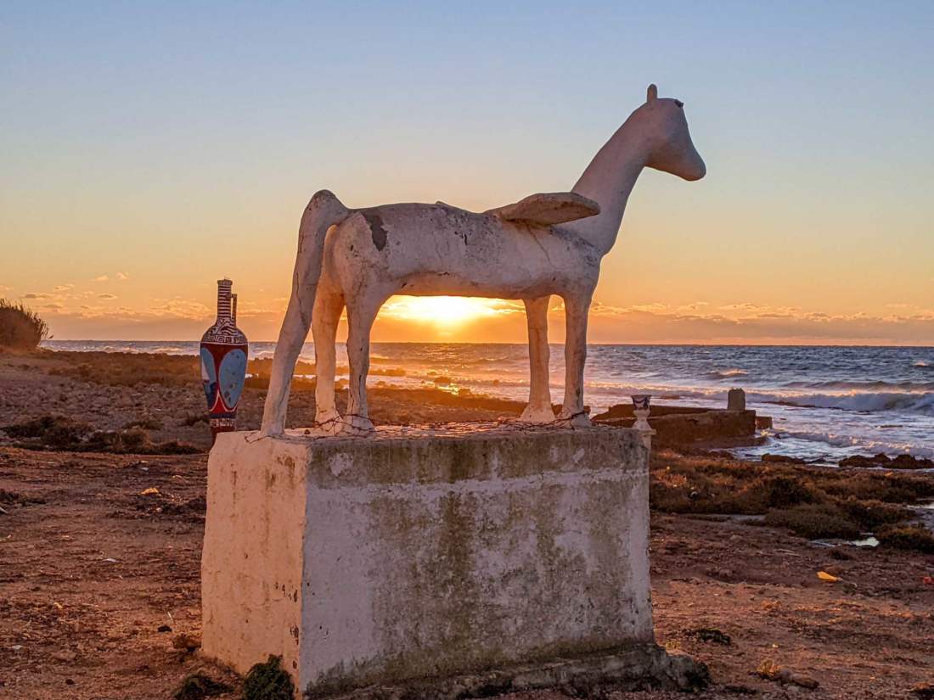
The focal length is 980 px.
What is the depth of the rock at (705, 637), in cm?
677.3
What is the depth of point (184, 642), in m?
5.922
